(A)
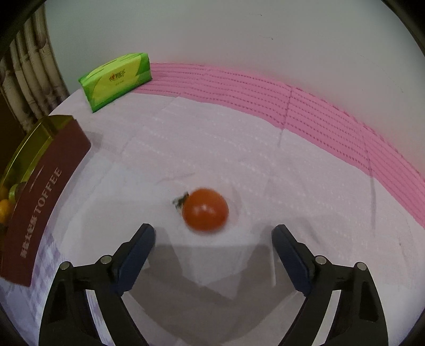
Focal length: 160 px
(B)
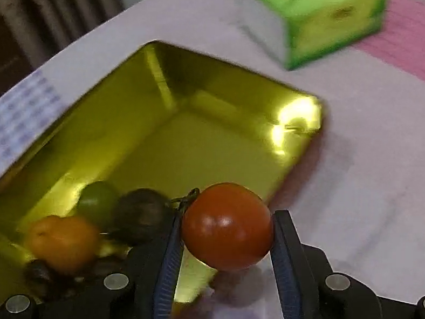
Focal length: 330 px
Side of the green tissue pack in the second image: right.
